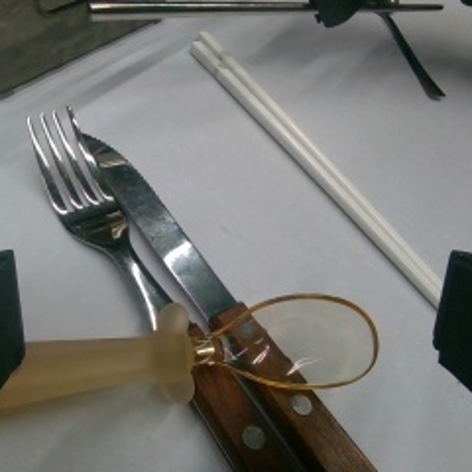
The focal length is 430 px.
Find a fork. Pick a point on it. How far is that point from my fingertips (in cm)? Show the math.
Where the fingertips would meet: pixel (225, 264), depth: about 11.4 cm
Fork: pixel (85, 207), depth: about 16.4 cm
Forward = object depth - fingertip depth = 16.4 - 11.4 = 5.0 cm
Right of the fingertips: about -4.9 cm
Down from the fingertips: about -1.9 cm
Total distance = sqrt(forward^2 + right^2 + down^2) = sqrt(5.0^2 + (-4.9)^2 + (-1.9)^2) = 7.3 cm
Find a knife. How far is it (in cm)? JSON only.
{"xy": [276, 429], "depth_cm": 11.5}
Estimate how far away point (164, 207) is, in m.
0.169
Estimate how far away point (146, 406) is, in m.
0.123
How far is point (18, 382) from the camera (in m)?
0.104
